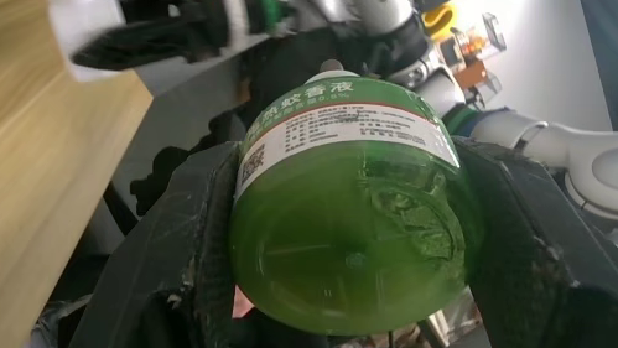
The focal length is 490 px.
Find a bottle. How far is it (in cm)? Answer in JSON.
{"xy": [342, 208], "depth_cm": 7.1}
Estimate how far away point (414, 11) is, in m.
0.39
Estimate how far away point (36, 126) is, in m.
0.40
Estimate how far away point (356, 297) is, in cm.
7.9
